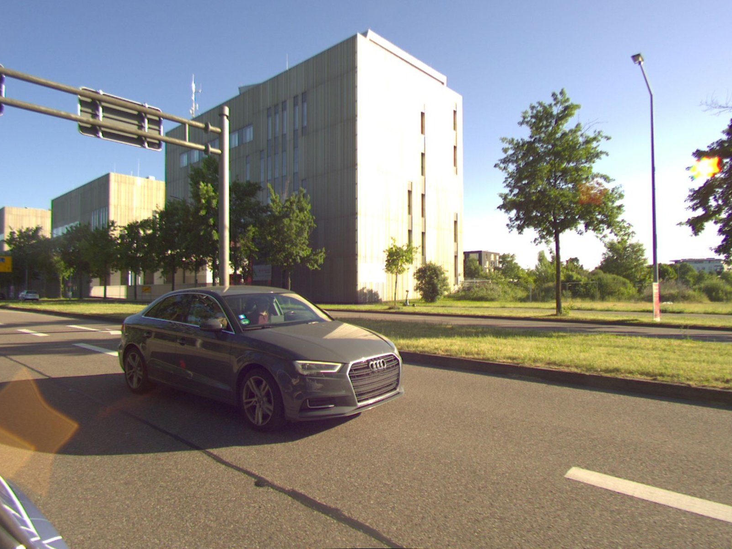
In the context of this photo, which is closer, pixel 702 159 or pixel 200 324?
pixel 200 324

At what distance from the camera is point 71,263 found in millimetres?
69718

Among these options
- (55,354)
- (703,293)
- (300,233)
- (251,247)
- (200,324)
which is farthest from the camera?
(703,293)

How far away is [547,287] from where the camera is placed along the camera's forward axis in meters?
49.6

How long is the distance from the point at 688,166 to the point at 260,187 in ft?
120

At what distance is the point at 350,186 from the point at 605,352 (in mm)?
34685

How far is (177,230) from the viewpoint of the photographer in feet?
164

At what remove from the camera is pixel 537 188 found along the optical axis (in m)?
20.2

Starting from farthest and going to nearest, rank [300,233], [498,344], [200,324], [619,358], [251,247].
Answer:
[251,247], [300,233], [498,344], [619,358], [200,324]

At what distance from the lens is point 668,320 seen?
65.3ft

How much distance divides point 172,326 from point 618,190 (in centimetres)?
1907

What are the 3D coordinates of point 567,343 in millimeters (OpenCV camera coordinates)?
(3996, 1330, 8928)

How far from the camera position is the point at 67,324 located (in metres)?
18.1

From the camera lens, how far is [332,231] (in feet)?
139

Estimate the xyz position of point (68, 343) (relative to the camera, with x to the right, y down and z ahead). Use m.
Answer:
(-7.61, 1.72, 11.88)

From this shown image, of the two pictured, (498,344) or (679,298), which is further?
(679,298)

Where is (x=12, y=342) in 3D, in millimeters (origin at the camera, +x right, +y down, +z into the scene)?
(-9416, 1765, 12407)

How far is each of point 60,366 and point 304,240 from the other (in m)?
26.2

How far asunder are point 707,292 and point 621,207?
4093 cm

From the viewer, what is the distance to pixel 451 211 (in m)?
51.6

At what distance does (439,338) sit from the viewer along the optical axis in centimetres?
979

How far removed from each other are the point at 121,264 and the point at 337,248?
38688 mm

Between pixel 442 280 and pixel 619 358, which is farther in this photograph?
pixel 442 280
